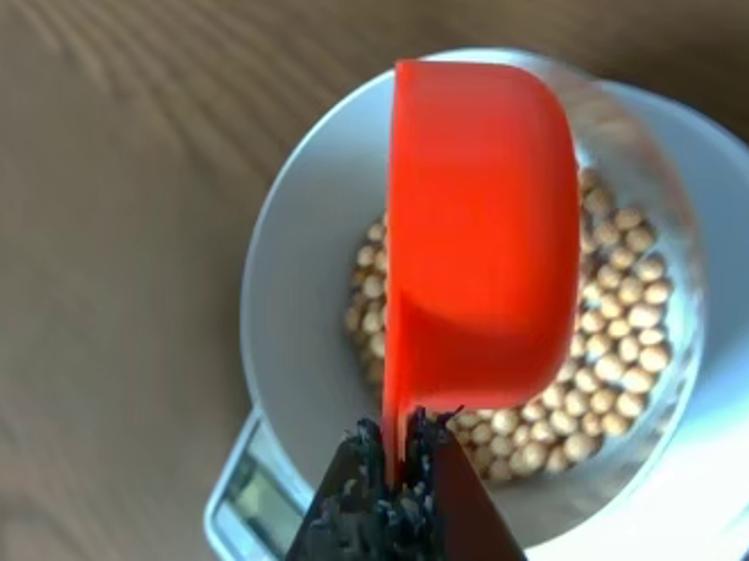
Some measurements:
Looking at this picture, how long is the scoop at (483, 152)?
2.0 inches.

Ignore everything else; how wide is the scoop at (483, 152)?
1.0 inches.

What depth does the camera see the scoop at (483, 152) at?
3.9 inches.

